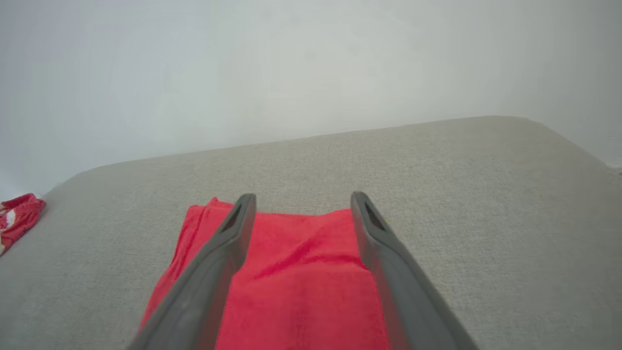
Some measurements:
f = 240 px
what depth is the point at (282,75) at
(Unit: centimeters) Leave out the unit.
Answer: 54.7
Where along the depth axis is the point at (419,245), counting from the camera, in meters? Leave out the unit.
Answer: 0.235
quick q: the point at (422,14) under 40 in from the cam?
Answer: yes
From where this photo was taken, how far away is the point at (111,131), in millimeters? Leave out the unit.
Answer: 665
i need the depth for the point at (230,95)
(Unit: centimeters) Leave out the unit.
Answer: 58.2
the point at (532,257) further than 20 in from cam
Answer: no
